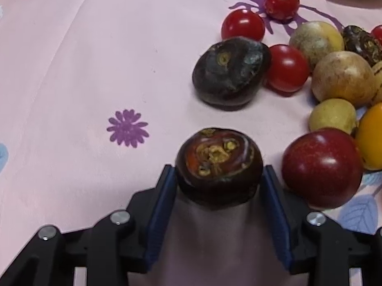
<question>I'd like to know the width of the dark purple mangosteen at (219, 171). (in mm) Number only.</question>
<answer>40</answer>
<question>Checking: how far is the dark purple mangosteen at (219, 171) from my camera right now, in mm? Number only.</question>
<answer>105</answer>
